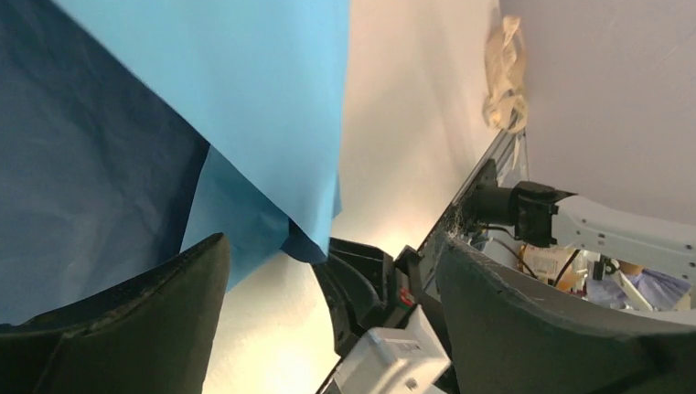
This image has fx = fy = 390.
**Question:** In this picture, how far from the camera is pixel column 568, row 163 (millimetres)? Format: JSON
**Answer:** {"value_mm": 867}

**Question:** Please tell me whether pixel column 140, row 346 or pixel column 412, row 296 is farther from the camera. Format: JSON
**Answer:** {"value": "pixel column 412, row 296"}

**Question:** What's the distance to pixel column 615, row 39 from the camera position (millimetres)? Format: JSON
**Answer:** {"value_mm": 694}

**Question:** Of the two, pixel column 79, row 47 and pixel column 466, row 295, which is closest to the camera? Format: JSON
**Answer:** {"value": "pixel column 466, row 295"}

**Question:** Could you work out the distance between pixel column 466, row 295 and pixel column 79, row 47 (millimetres)? Format: JSON
**Answer:** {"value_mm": 236}

**Question:** How far away from the viewer does pixel column 82, row 201 sit (millimetres)? Format: JSON
**Answer:** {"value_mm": 219}

